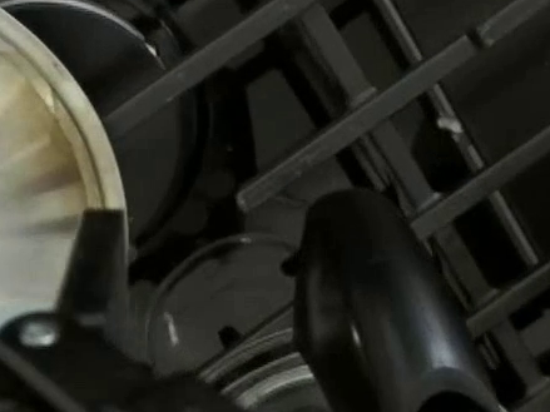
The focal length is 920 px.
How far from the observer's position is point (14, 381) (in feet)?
0.359

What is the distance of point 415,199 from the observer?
0.351m

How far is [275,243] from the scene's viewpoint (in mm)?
382

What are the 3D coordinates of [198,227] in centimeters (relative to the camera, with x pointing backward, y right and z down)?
(-37.2, -3.1, 0.8)

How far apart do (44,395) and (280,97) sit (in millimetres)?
262

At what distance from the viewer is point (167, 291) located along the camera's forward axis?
377mm

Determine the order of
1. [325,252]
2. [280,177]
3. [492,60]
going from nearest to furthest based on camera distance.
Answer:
[325,252] → [280,177] → [492,60]

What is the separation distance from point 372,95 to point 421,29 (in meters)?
0.044

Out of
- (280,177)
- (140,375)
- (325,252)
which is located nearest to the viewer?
(140,375)

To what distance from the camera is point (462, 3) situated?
1.178 feet

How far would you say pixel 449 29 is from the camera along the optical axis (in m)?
0.361

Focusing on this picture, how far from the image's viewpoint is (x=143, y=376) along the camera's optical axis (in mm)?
101

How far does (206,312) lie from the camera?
38.4 centimetres

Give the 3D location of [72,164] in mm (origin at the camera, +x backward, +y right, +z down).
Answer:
(-303, -68, -14)

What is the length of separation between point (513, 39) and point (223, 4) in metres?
0.122

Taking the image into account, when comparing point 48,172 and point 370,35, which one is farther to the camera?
point 370,35

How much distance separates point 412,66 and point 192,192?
0.099 metres

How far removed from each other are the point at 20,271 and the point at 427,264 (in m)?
0.135

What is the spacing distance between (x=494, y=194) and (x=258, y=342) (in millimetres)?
120

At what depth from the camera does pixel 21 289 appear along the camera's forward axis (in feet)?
1.017

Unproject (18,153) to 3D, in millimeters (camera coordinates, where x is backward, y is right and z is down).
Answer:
(-295, -84, -17)

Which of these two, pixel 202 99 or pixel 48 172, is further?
pixel 202 99
